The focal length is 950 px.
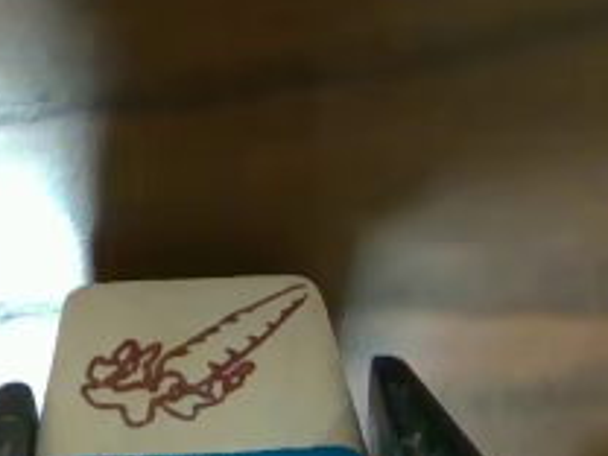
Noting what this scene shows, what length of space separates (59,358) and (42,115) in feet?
0.10

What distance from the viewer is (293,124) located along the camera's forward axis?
0.11 metres

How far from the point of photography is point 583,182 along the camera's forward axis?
118 mm

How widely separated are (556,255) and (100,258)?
56mm

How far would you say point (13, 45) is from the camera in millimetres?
103

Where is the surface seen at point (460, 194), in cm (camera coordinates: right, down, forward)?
(1.8, -0.4, 11.7)

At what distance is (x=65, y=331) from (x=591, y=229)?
0.06 meters

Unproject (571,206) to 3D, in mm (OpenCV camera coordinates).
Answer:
(31, -3, 119)

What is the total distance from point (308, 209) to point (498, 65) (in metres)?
0.03

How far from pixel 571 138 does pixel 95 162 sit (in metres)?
0.06

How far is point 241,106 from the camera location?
4.28 inches

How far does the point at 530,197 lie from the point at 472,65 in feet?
0.06

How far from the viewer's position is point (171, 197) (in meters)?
0.11

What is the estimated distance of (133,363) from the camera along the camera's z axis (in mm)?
94

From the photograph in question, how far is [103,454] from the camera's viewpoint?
8.4 cm

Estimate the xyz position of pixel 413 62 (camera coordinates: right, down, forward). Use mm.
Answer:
(12, -19, 108)

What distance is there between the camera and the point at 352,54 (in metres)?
0.11

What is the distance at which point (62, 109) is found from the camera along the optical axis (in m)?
0.11
